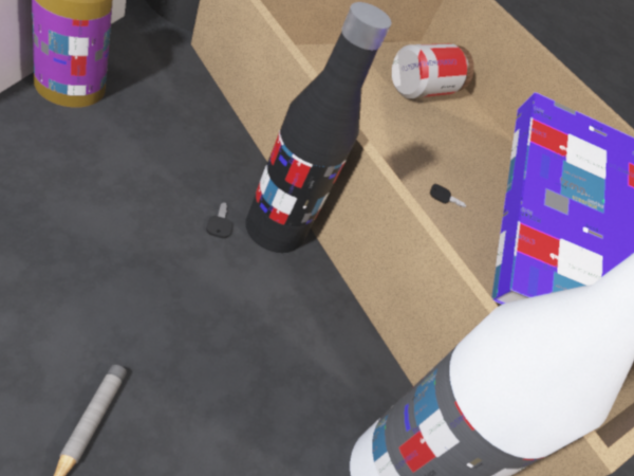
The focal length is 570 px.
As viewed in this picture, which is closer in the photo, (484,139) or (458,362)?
(458,362)

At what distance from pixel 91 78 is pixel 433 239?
14.18 inches

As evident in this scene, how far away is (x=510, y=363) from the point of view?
0.280 meters

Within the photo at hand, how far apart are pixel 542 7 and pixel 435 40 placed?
47.3 cm

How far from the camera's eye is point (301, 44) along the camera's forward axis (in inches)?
30.45

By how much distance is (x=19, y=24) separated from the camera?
0.518 metres

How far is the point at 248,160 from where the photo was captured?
599 millimetres

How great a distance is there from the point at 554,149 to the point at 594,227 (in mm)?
88

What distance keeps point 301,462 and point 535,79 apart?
0.591 metres

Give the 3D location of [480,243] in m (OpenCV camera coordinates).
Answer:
(0.183, 0.006, 0.637)

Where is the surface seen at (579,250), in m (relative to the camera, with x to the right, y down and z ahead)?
(0.245, 0.011, 0.531)

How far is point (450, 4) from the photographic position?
2.763ft

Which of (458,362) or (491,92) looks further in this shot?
(491,92)

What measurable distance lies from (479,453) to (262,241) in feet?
0.916

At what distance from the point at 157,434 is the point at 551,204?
0.402 meters

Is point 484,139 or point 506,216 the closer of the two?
point 506,216

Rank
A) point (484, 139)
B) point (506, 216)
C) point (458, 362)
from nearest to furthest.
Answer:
point (458, 362) → point (506, 216) → point (484, 139)

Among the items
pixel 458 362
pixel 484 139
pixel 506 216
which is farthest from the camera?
pixel 484 139

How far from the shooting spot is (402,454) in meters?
0.361

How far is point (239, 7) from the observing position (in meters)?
0.587

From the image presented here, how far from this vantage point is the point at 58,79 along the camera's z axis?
1.754 ft

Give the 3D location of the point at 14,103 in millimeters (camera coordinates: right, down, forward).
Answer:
(-287, -128, 538)

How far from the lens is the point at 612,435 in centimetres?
41.8
